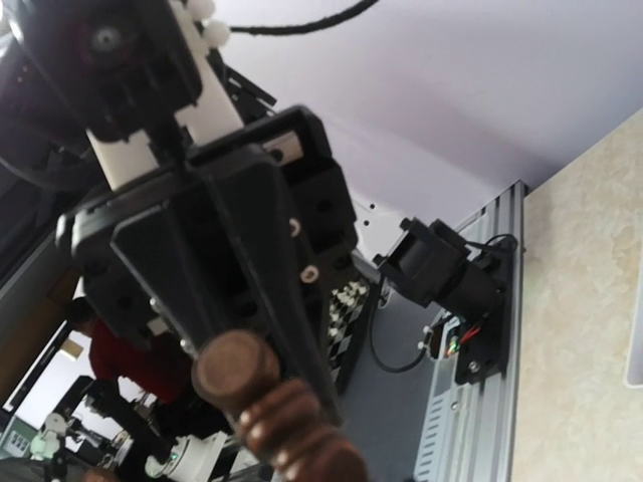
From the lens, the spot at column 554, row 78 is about 22.9 inches away.
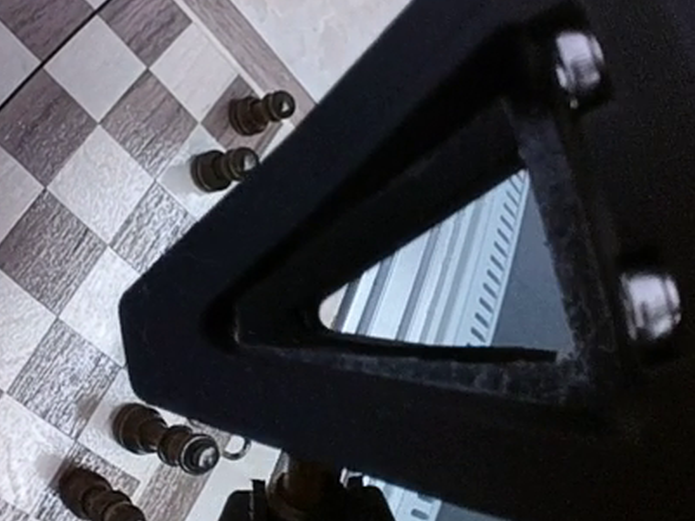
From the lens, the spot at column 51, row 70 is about 7.2 inches away.
